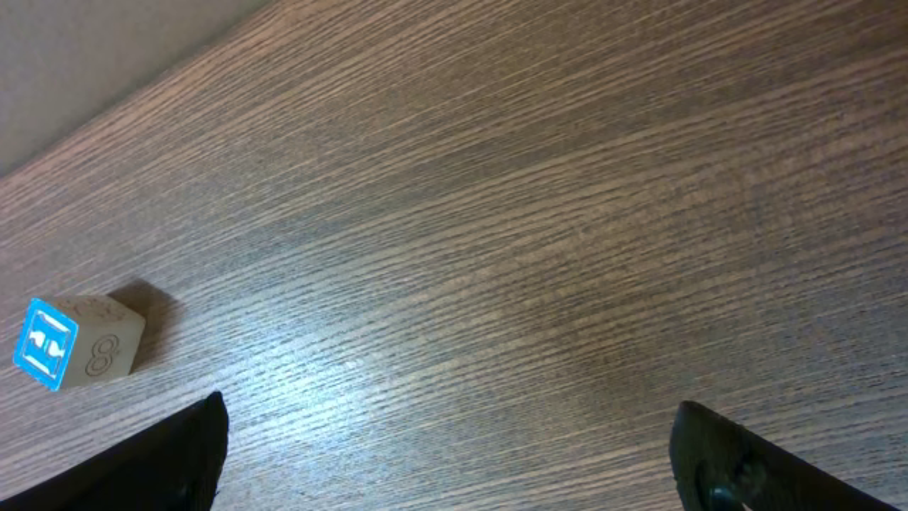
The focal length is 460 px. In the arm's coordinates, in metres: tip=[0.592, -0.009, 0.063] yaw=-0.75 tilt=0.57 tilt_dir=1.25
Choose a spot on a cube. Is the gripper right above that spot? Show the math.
Cube: pixel (77, 347)
Spot straight below the gripper: (501, 369)
Gap right in the picture ≈ -0.161 m
Gap up in the picture ≈ 0.006 m
Picture right, in the arm's axes = (cos(yaw), sin(yaw)) = (cos(-0.75), sin(-0.75)) = (0.732, -0.682)
Picture up, in the arm's axes = (-sin(yaw), cos(yaw)) = (0.682, 0.732)
Move = gap right × picture right + gap up × picture up = -0.161 × (0.732, -0.682) + 0.006 × (0.682, 0.732) = (-0.114, 0.114) m
Target = tip + move = (0.592, -0.009) + (-0.114, 0.114) = (0.478, 0.105) m
Length of the move = √((-0.114)² + 0.114²) = 0.161 m
Lined up (within 0.02 m)? 0.161 ≥ 0.02, so no
